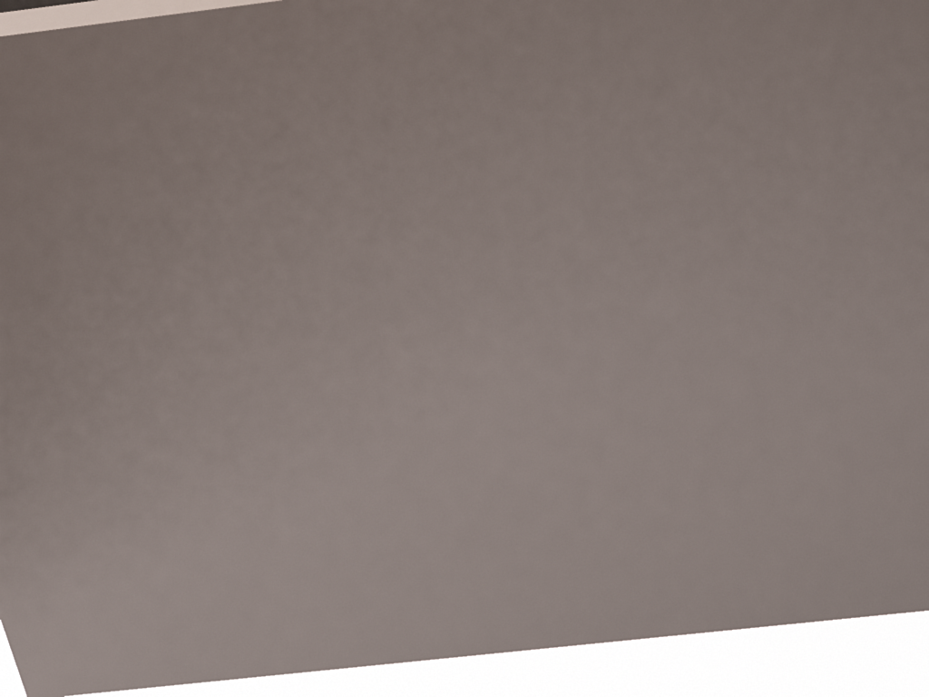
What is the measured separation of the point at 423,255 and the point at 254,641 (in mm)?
80

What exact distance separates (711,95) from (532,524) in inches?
3.12

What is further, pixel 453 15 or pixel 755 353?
pixel 755 353

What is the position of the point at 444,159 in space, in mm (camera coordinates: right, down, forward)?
(-3, -27, 271)

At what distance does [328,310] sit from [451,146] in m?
0.033

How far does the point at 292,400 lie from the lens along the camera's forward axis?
0.959 ft

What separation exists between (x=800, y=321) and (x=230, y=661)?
114mm

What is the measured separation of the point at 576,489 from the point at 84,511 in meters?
0.080

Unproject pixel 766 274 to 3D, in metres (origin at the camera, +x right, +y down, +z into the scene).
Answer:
(0.045, -0.011, 0.280)

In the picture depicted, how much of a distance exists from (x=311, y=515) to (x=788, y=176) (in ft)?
0.310

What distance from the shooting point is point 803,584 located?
1.018 ft

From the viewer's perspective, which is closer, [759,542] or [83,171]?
[83,171]

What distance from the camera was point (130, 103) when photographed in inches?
10.49

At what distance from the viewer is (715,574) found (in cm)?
30.9

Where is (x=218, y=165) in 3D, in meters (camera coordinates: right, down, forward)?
(-0.036, -0.027, 0.271)

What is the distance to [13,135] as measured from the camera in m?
0.269

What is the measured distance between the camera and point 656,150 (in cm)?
26.9

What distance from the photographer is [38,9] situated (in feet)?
0.882

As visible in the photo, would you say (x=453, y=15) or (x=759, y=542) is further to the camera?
(x=759, y=542)

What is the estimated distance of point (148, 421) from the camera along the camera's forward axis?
11.60 inches

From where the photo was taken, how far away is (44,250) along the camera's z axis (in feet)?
0.915
